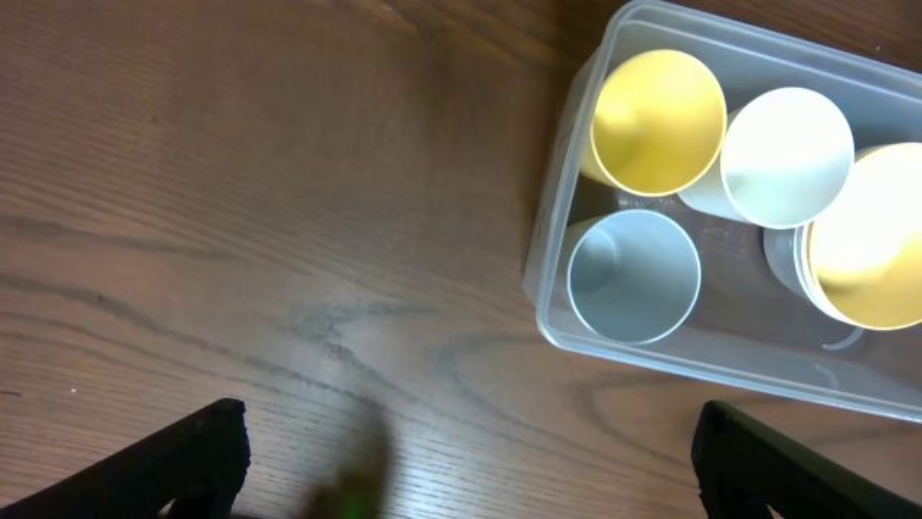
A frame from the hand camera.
To center on the yellow cup at (657, 131), the arm must translate right.
The gap between the jaw tips and the container at (757, 340) is about 0.36 m.
The along-axis distance from the fingertips to the white cup at (628, 268) works out to 0.22 m.
